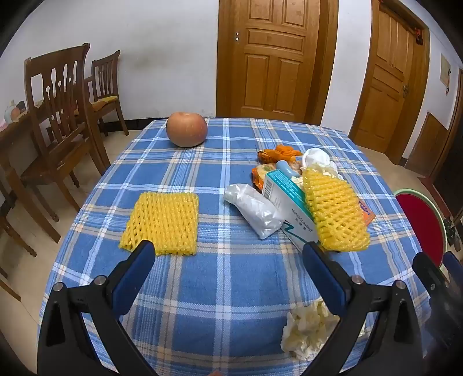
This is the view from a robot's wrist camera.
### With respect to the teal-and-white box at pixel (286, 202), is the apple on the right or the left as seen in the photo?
Left.

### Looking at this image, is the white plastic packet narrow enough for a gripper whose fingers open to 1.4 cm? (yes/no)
No.

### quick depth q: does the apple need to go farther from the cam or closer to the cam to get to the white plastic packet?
Closer.

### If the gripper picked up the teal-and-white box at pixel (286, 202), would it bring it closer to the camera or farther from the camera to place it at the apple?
Farther.

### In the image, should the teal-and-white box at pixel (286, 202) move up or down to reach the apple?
Up.

